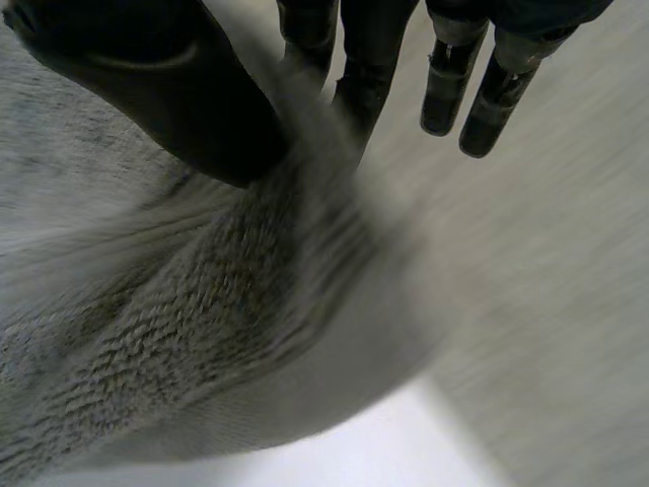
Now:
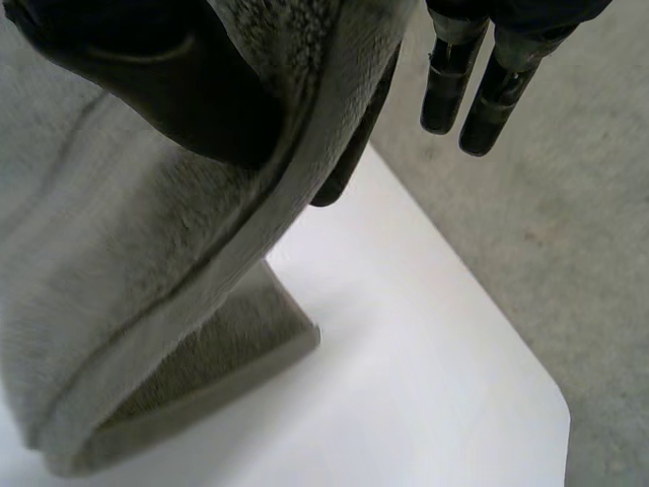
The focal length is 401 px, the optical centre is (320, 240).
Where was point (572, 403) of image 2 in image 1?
out of view
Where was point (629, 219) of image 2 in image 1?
[572, 334]
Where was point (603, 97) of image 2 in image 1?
[536, 209]
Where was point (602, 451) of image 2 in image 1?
out of view
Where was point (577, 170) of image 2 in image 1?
[517, 281]
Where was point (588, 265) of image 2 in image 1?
[536, 380]
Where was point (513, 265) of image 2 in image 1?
[460, 377]
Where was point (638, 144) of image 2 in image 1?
[573, 258]
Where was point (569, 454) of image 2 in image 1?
out of view
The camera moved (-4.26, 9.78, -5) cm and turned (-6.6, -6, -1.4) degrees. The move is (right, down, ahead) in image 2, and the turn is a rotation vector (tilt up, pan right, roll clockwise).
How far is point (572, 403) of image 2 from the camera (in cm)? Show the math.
Same point in image 1: out of view, so can't triangulate
Depth ≈ 60.3 cm
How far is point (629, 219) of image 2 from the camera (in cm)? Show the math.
Same point in image 1: (572, 334)
Lens distortion: small
Corrected for the turn = (572, 334) rotated by (6.6, 6, 1.4) degrees = (626, 298)
Shift in y = 298 - 219 = 79 px
Pixels from centre = 298 - 240 = 58 px
Depth = (focal length * move down - pixels from centre * move ahead) / shift = (401 * 9.78 - 58 * (-5)) / 79 = (3921.78 - (-290)) / 79 = 4211.78 / 79 = 53.3 cm
